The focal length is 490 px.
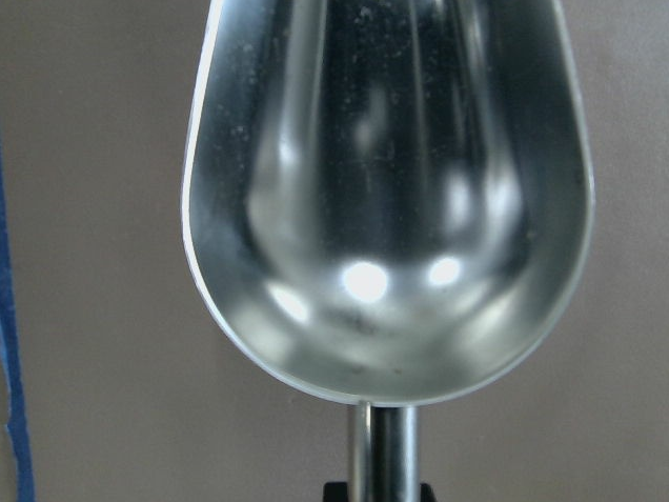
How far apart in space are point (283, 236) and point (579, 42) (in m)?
0.146

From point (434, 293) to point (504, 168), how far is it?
0.047 m

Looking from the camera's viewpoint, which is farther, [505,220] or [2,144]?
[2,144]

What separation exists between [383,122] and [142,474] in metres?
0.192

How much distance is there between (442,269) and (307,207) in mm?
46

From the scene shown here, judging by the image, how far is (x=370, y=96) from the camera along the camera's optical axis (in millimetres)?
154

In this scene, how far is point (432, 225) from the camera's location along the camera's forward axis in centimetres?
15.3

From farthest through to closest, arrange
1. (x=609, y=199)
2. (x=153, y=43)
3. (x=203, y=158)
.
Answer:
(x=609, y=199)
(x=153, y=43)
(x=203, y=158)

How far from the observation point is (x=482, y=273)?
0.496 feet

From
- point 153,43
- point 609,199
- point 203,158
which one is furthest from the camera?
point 609,199

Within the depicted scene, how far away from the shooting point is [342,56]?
0.505 feet

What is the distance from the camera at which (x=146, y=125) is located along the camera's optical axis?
0.194 metres

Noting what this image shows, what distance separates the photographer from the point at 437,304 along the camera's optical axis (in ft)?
0.481

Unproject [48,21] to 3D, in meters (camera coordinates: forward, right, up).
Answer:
(0.184, -0.108, 0.087)

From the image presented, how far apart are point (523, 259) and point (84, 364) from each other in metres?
0.186

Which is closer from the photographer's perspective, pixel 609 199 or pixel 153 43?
pixel 153 43

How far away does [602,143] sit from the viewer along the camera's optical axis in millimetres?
204

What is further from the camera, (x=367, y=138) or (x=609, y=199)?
(x=609, y=199)

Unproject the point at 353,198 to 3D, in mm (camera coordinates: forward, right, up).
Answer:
(152, 6, 17)

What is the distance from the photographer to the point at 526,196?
15.8cm

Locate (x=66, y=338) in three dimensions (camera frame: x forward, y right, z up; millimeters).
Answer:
(211, -116, -38)

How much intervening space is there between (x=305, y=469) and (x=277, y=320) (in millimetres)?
123

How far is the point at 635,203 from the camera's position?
211 millimetres
